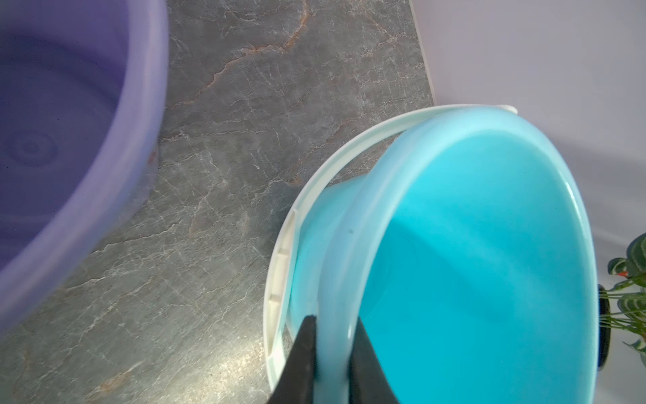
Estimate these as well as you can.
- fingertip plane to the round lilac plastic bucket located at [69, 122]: 133 mm.
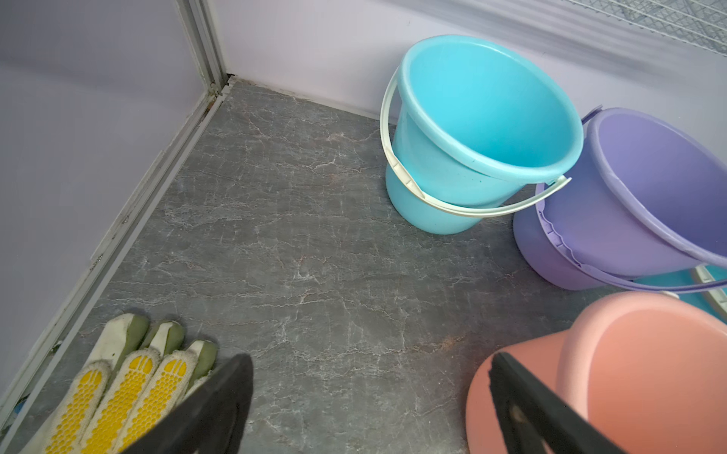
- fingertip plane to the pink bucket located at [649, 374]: 81 mm.
